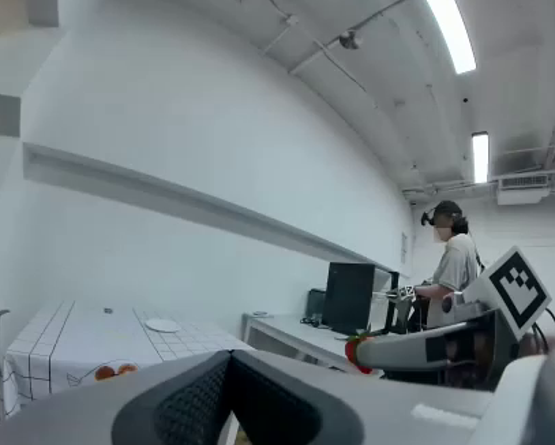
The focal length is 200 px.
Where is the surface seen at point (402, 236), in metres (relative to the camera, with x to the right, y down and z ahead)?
(2.488, 0.222, 3.918)

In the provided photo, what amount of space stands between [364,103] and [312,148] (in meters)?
1.124

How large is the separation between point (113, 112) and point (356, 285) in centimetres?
177.7

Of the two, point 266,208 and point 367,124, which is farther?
point 367,124

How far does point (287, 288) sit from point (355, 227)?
119.7 centimetres

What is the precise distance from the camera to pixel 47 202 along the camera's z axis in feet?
2.136

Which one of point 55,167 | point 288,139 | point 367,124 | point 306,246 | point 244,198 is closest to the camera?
point 55,167

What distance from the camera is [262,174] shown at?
4.904 ft

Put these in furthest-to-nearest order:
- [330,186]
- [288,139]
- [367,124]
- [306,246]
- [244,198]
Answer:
[367,124], [330,186], [306,246], [288,139], [244,198]

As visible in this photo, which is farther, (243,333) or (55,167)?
(243,333)

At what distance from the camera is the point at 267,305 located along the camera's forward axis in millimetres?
1550

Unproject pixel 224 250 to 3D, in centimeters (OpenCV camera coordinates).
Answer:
(-35.6, 18.6, 134.3)

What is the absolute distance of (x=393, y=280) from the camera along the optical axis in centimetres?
152.3

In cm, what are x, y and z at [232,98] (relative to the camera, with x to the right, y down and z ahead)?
(-29.7, -92.1, 141.5)

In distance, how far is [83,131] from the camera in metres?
0.719

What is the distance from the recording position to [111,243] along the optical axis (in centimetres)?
86.2

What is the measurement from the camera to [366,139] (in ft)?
9.965

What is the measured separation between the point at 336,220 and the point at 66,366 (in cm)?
218.5

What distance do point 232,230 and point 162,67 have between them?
1.192 m

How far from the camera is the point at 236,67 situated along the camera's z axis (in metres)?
1.502

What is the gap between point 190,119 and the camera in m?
1.154

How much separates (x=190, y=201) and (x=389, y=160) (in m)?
3.412

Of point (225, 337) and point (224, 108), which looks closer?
point (225, 337)
